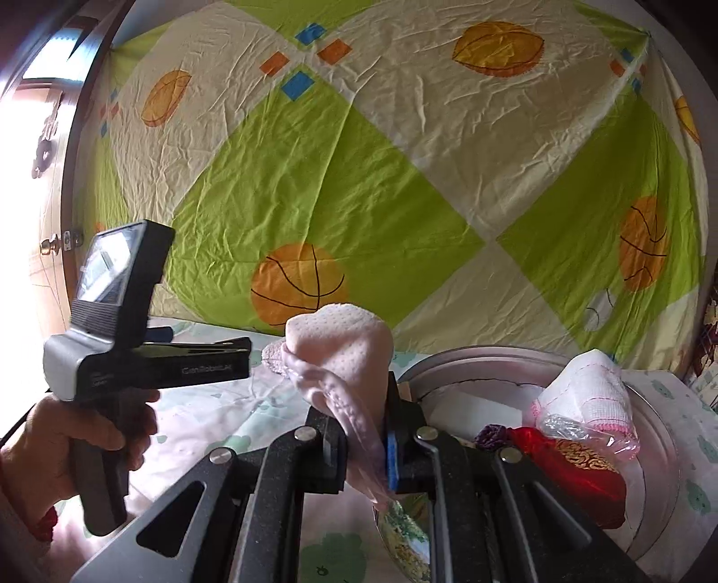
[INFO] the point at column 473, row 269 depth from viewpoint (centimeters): 34
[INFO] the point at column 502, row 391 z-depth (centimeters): 28
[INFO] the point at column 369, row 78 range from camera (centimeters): 26
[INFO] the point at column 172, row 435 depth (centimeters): 20
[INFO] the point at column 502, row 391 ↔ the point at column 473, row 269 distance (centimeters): 16
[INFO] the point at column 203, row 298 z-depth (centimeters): 41
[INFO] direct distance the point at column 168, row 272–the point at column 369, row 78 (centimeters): 45
